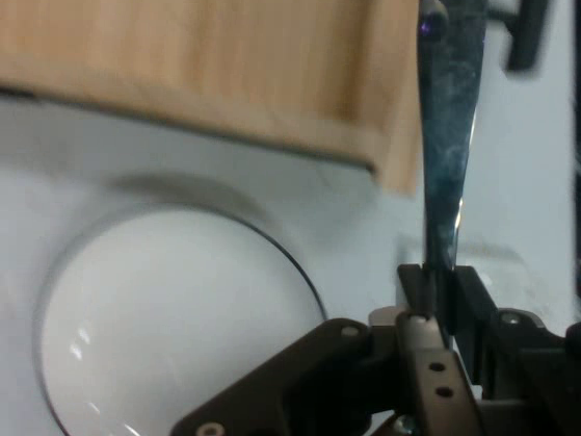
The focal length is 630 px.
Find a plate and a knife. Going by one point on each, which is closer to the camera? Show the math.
Plate: pixel (166, 322), depth ≈ 39.2 cm
Knife: pixel (449, 145), depth ≈ 16.5 cm
Compare the depths: 16.5 < 39.2
Closer to the camera: knife
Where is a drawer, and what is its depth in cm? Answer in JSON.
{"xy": [207, 30], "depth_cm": 37.8}
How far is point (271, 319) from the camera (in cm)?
39.2
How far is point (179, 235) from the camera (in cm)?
38.7
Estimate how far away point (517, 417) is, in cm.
10.6
